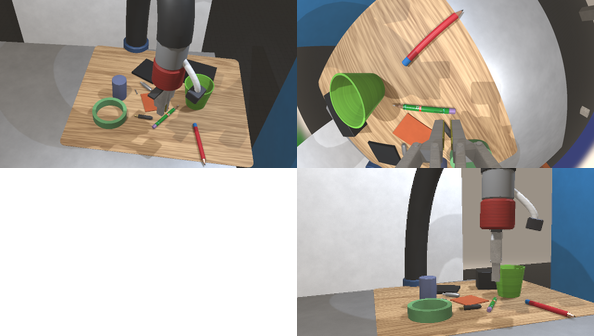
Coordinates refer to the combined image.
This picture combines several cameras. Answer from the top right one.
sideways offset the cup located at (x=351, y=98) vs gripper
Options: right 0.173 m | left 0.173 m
left 0.173 m
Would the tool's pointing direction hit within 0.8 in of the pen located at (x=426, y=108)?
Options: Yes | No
No
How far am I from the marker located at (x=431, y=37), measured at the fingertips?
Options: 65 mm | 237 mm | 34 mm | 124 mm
124 mm
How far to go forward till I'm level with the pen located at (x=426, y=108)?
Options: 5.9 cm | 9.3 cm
5.9 cm
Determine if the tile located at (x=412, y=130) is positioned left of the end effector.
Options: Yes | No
Yes
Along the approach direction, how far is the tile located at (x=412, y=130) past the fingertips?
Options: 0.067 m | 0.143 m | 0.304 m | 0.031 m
0.067 m
